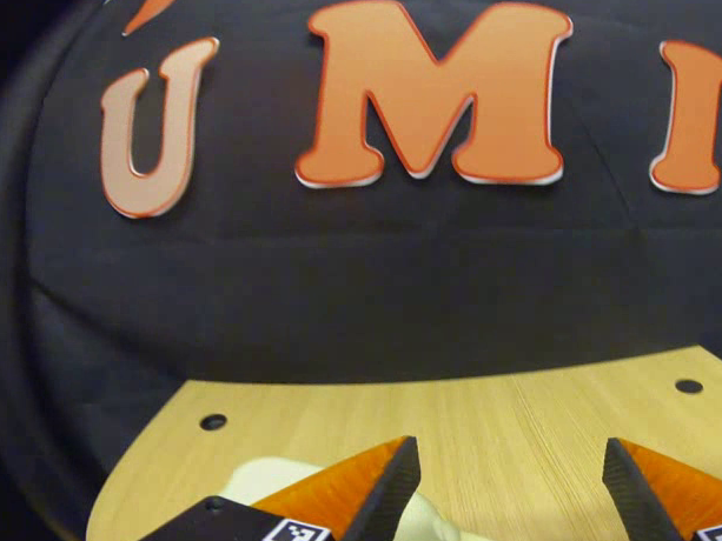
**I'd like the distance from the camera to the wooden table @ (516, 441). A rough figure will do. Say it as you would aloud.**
Forty-five centimetres

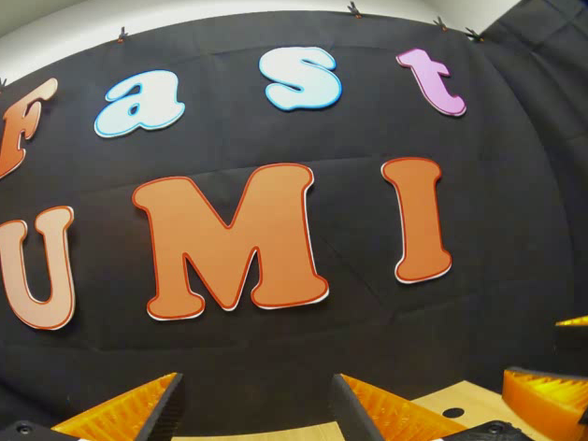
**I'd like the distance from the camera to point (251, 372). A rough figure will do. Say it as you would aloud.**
Fifty-four centimetres

